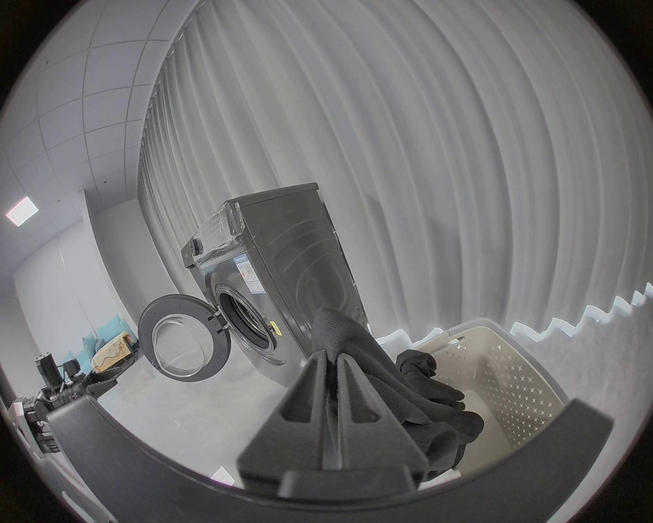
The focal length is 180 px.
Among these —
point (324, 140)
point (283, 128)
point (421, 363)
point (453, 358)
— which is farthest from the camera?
point (283, 128)

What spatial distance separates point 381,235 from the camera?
67.5cm

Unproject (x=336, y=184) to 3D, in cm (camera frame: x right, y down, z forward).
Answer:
(3.6, -29.5, 64.7)

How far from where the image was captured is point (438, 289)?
2.157ft

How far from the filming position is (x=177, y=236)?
173.8 cm

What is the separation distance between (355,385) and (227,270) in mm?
509

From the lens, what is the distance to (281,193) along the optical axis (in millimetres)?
503

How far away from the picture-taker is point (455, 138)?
37.3 cm

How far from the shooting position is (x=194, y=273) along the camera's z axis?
27.30 inches

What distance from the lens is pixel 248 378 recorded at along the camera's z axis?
3.061ft

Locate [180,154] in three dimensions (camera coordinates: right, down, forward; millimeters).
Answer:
(-1189, -867, 1033)

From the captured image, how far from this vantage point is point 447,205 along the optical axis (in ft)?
1.556

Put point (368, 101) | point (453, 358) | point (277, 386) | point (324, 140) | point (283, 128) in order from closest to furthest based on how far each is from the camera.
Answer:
1. point (453, 358)
2. point (368, 101)
3. point (324, 140)
4. point (283, 128)
5. point (277, 386)

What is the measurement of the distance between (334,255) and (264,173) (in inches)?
23.91

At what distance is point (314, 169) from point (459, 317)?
833mm

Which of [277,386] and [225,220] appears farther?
[277,386]

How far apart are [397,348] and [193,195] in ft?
5.742

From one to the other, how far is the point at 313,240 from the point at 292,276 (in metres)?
0.159

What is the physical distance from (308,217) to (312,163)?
0.229 m

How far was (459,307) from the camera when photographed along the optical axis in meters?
0.589

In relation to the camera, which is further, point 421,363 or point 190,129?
point 190,129

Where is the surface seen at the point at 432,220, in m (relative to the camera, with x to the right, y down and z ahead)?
(0.368, -0.142, 0.550)

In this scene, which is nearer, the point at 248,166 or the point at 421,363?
the point at 421,363
